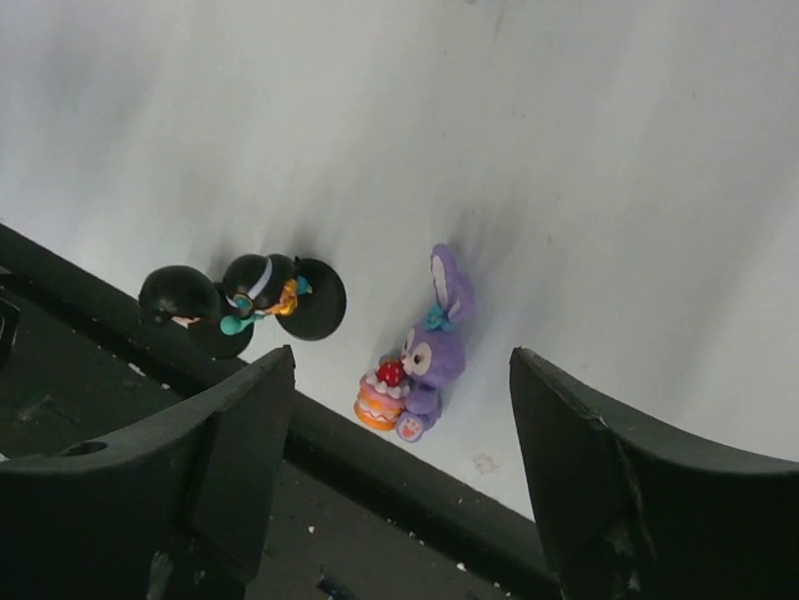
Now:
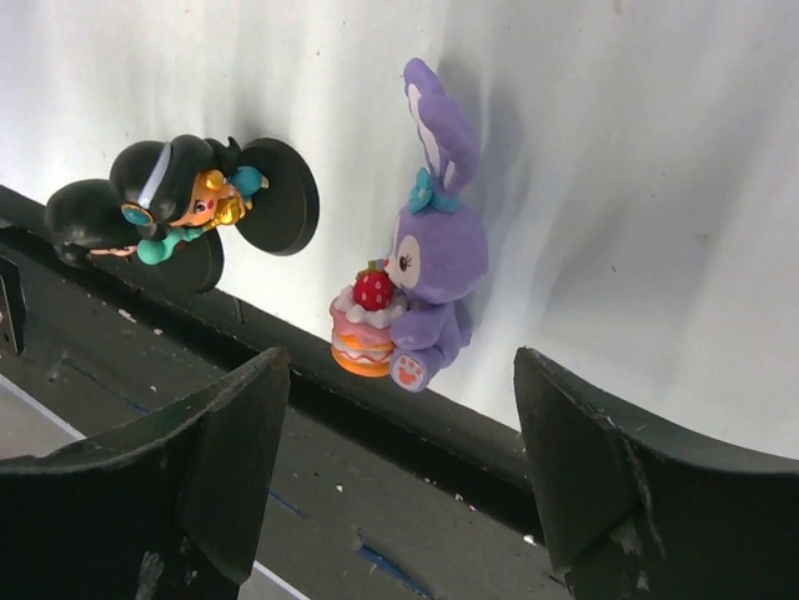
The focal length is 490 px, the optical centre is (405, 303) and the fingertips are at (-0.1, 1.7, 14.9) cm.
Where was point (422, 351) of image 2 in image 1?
[423, 416]
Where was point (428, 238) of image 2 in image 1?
[436, 346]
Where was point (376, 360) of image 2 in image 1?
[388, 419]
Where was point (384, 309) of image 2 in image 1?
[399, 386]
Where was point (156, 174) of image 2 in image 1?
[264, 278]
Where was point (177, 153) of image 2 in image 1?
[276, 266]
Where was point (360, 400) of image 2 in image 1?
[336, 460]
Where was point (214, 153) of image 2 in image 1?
[293, 268]
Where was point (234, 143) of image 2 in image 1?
[298, 260]
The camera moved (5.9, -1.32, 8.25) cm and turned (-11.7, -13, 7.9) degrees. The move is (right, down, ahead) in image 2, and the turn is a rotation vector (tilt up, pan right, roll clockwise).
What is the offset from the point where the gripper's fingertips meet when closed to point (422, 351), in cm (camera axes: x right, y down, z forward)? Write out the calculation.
In image 1: (423, 416)
Lens distortion: small
Corrected for the turn = (423, 416) rotated by (11.7, 13, -7.9) degrees = (544, 305)
Disparity in x = 544 − 422 = 122 px
Pixels from centre = 544 − 405 = 139 px
Depth = (focal length × move right − pixels from centre × move ahead) / disparity = (490 × 5.9 − 139 × 8.25) / 122 = (2891 − 1146.75) / 122 = 1744.25 / 122 = 14.3 cm
Right of the camera = (x − centre x) × depth / focal length = (422 − 405) × 14.3 / 490 = 0.5 cm
Down from the camera = (y − centre y) × depth / focal length = (351 − 303) × 14.3 / 490 = 1.4 cm
From the fingertips = (right, down, depth) − fingertips = (0.5, 1.4, 14.3) − (-0.1, 1.7, 14.9) = (0.6, -0.3, -0.6) cm
Between the fingers? yes
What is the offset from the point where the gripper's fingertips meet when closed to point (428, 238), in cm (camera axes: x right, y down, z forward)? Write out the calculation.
In image 1: (436, 346)
Lens distortion: small
Corrected for the turn = (436, 346) rotated by (11.7, 13, -7.9) degrees = (551, 232)
Disparity in x = 551 − 428 = 123 px
Pixels from centre = 551 − 405 = 146 px
Depth = (focal length × move right − pixels from centre × move ahead) / disparity = (490 × 5.9 − 146 × 8.25) / 123 = (2891 − 1204.5) / 123 = 1686.5 / 123 = 13.7 cm
Right of the camera = (x − centre x) × depth / focal length = (428 − 405) × 13.7 / 490 = 0.6 cm
Down from the camera = (y − centre y) × depth / focal length = (238 − 303) × 13.7 / 490 = -1.8 cm
From the fingertips = (right, down, depth) − fingertips = (0.6, -1.8, 13.7) − (-0.1, 1.7, 14.9) = (0.7, -3.5, -1.2) cm
Between the fingers? no
